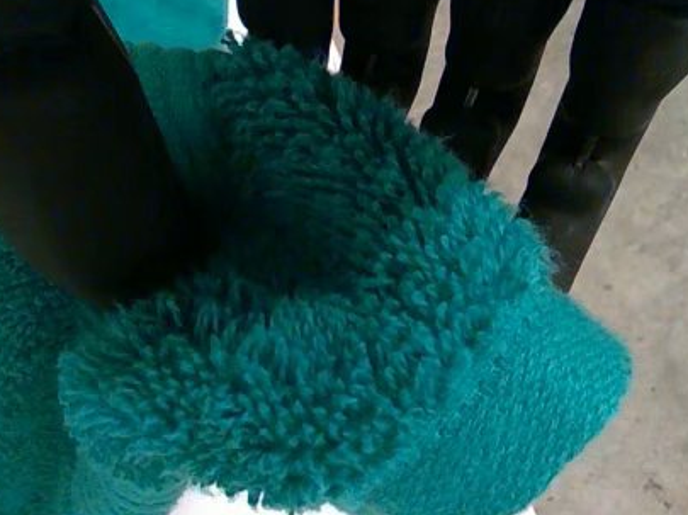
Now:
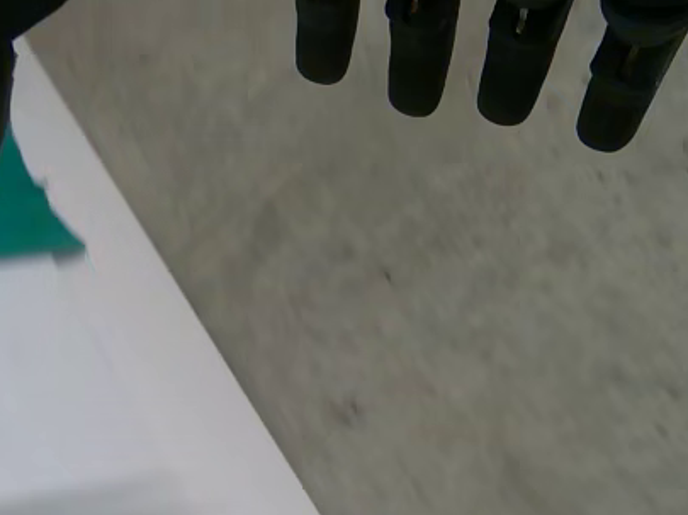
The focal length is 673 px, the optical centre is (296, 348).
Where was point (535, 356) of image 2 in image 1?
out of view
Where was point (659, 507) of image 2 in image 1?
out of view
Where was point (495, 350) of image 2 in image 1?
[683, 261]
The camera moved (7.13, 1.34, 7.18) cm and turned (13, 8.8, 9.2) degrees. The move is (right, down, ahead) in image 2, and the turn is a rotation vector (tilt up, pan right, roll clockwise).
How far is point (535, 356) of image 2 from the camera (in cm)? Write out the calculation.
In image 1: out of view, so can't triangulate
Depth: about 52.2 cm
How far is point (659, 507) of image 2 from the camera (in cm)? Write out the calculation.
In image 1: out of view, so can't triangulate
Depth: about 48.3 cm
